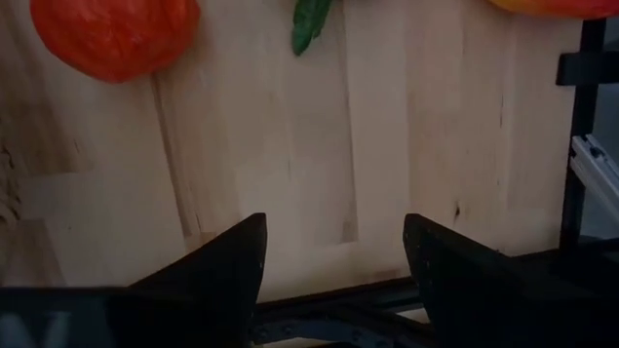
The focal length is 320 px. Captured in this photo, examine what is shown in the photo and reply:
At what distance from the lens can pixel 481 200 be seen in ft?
0.901

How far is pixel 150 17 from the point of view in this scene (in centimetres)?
15.2

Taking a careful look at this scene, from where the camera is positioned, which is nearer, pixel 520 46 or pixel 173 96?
pixel 173 96

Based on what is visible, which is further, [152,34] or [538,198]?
[538,198]

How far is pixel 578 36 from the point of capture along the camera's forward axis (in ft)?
0.836

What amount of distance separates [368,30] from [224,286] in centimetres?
21.8

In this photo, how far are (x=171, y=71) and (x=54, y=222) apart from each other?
0.455ft

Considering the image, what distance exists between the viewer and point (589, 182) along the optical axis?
26.8 centimetres

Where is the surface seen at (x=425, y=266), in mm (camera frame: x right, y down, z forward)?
(34, 27, 92)

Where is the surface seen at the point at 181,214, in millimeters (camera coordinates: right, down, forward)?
(-97, 31, 239)

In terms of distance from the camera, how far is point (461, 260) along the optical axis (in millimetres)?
75

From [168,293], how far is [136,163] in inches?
7.96

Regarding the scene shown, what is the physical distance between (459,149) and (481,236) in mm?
85

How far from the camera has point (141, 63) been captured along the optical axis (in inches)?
6.49

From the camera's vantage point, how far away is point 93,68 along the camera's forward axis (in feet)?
0.524

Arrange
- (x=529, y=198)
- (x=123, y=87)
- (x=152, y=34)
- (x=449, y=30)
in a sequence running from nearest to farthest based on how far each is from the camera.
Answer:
1. (x=152, y=34)
2. (x=123, y=87)
3. (x=449, y=30)
4. (x=529, y=198)

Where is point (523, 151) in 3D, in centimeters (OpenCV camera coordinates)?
(18.7, -2.0, 27.1)

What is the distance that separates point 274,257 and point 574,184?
0.279m

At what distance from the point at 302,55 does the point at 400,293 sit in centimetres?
20.7

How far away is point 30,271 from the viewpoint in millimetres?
231

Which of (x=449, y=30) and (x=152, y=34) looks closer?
(x=152, y=34)

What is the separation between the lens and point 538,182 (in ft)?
0.919

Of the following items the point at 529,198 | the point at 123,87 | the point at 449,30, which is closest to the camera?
the point at 123,87
